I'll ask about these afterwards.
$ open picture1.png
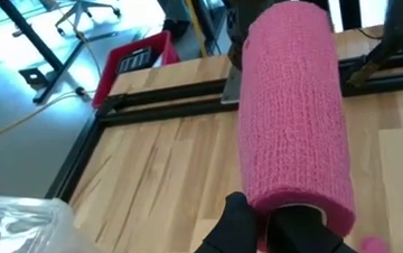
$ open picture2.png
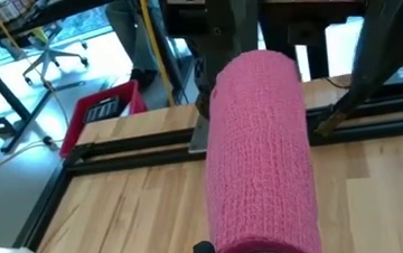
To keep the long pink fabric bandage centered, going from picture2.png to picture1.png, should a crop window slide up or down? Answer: up
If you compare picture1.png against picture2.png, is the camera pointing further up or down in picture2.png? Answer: up
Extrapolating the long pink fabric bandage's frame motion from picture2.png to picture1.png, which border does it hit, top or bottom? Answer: top
